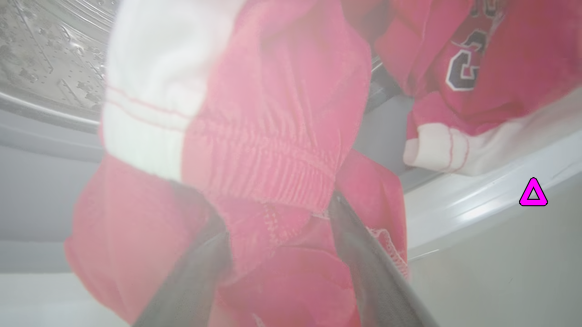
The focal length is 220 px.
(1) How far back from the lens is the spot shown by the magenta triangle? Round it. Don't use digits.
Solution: thirteen centimetres
